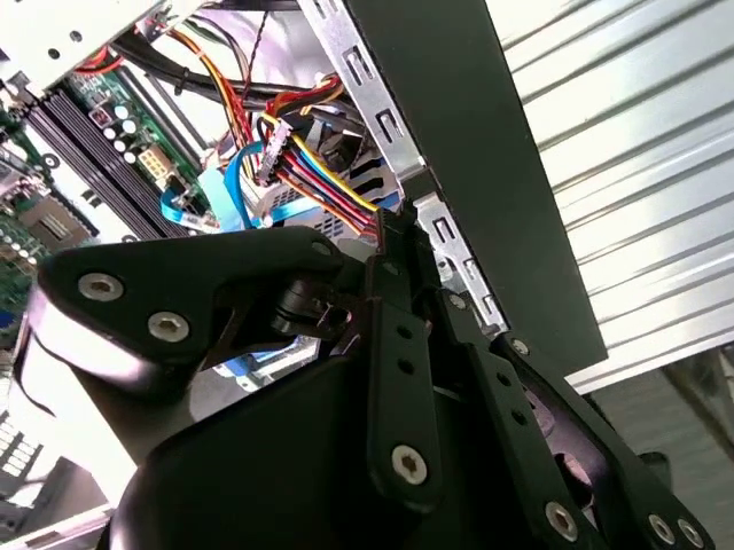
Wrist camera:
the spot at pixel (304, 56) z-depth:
29 cm
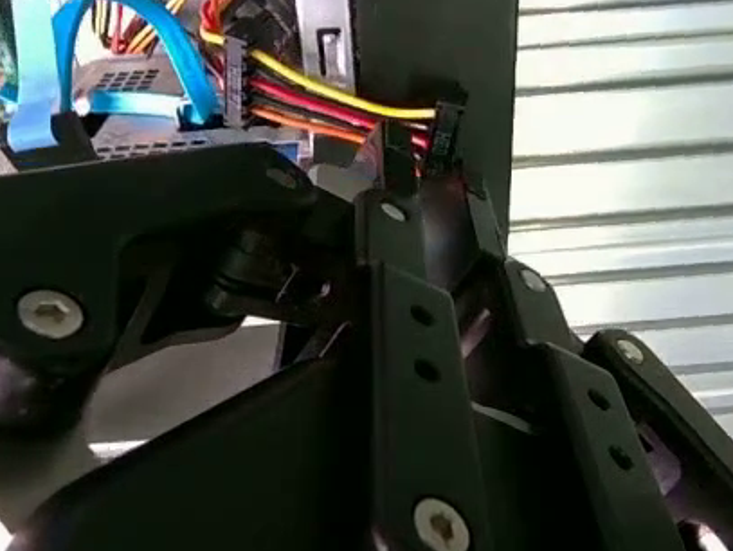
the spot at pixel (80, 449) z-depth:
7 cm
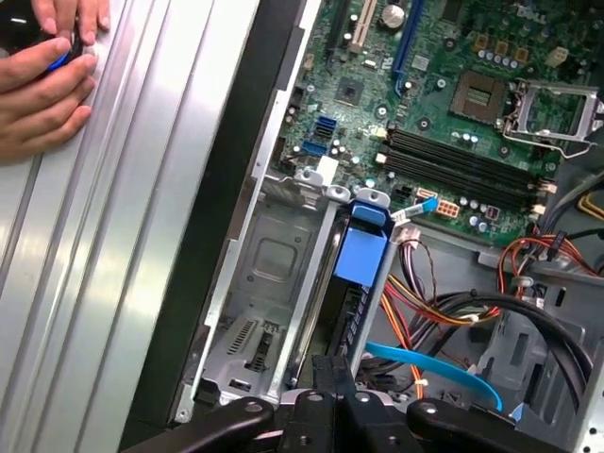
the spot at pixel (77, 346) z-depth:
36 cm
